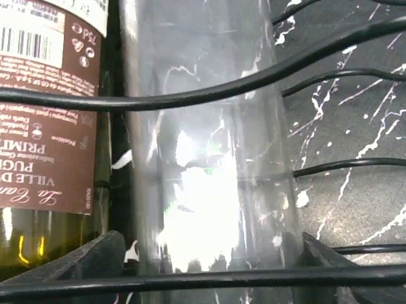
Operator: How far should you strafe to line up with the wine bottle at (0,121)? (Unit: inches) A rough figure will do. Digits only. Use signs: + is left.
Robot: +3
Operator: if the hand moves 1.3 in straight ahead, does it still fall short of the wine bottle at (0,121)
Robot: No
